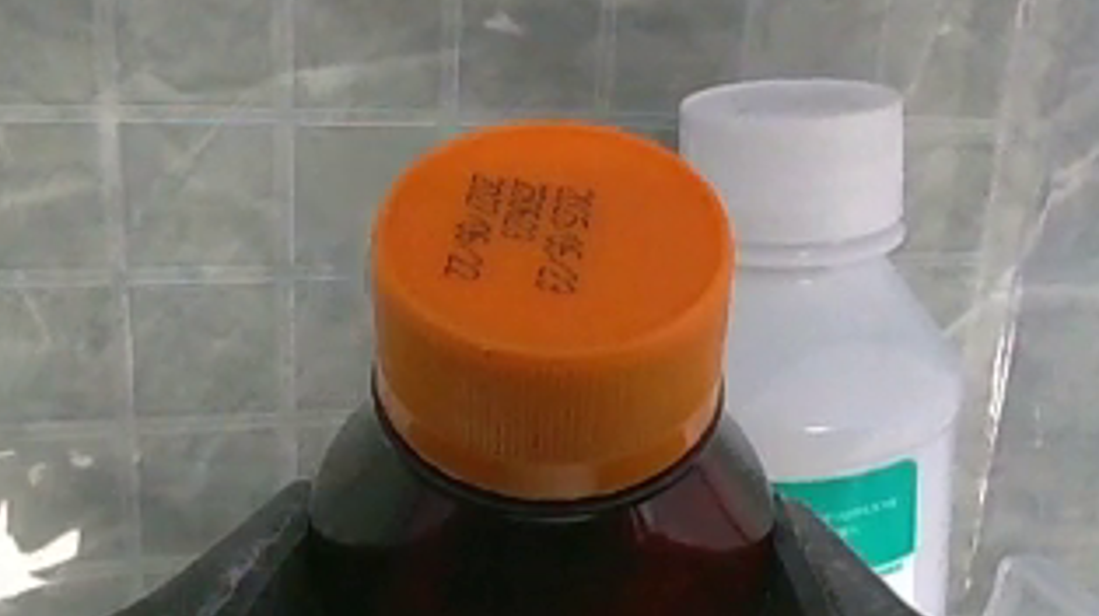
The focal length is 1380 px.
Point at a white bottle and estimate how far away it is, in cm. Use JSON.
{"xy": [845, 383], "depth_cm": 17.2}
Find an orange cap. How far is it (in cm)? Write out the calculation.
Position in the image: (551, 253)
Edge pixels: (553, 124), (553, 498)
Apparent size = 498 - 124 = 374 px
True size: about 3.1 cm
Distance = focal length * true size / apparent size = 1380 * 3.1 / 374 = 11.4 cm
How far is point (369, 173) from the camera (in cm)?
18.9
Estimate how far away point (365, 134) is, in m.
0.187
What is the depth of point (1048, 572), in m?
0.252
